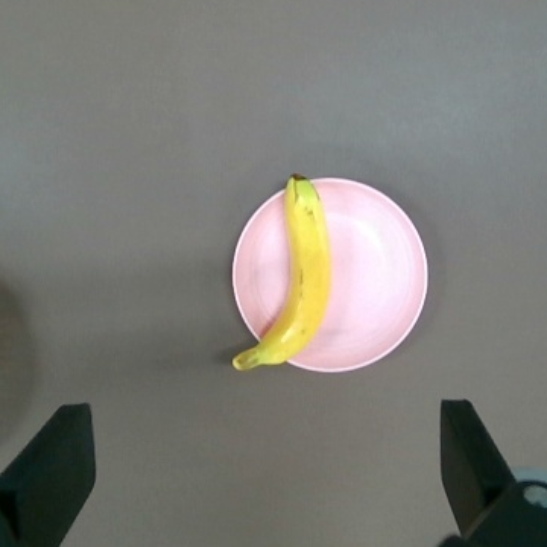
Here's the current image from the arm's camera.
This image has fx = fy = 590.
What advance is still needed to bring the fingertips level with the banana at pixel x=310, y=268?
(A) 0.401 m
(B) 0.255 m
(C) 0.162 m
(A)
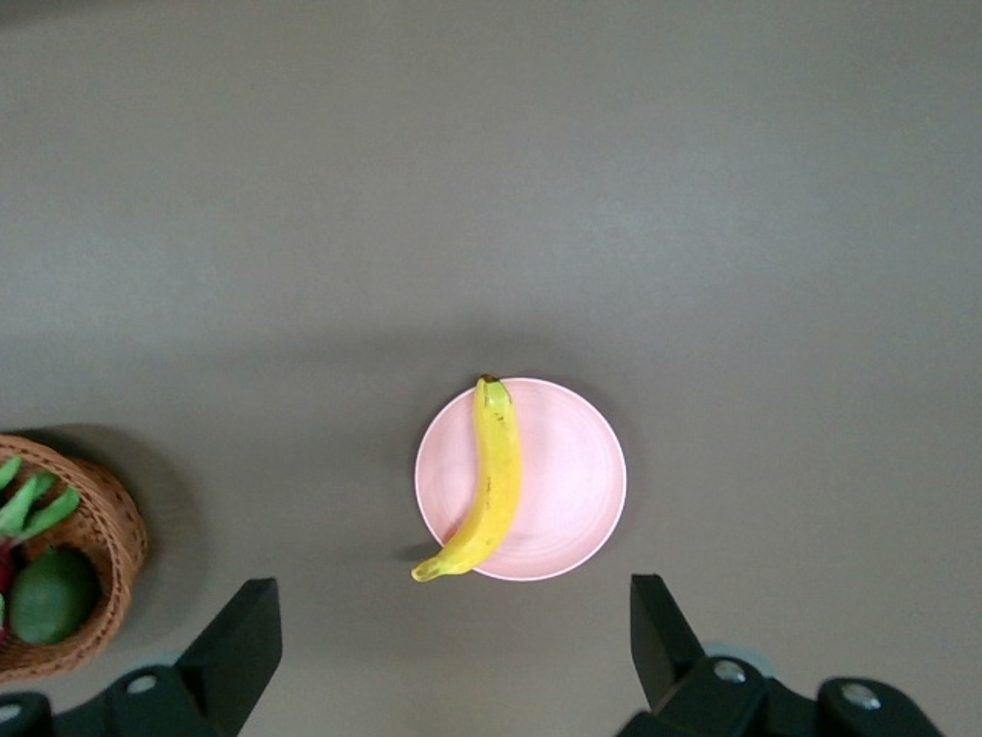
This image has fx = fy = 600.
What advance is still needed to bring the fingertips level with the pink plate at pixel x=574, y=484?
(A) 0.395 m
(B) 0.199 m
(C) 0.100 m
(A)
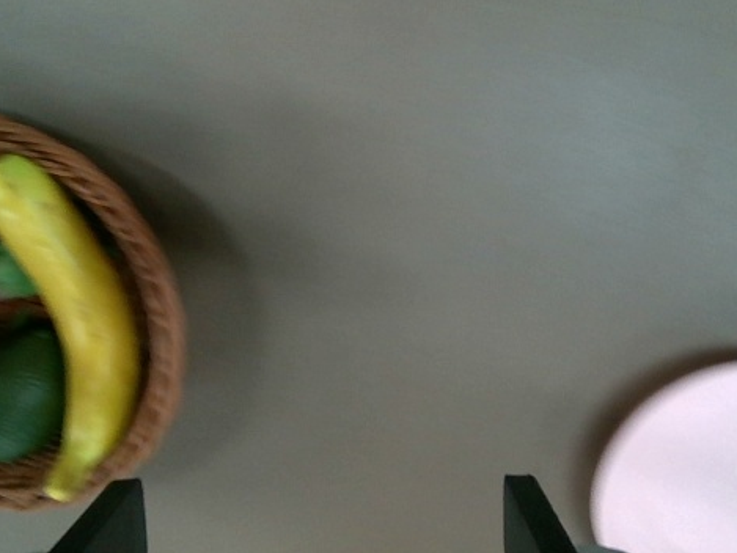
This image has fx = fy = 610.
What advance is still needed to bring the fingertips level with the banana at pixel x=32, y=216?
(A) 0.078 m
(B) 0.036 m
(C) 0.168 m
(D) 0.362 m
(C)
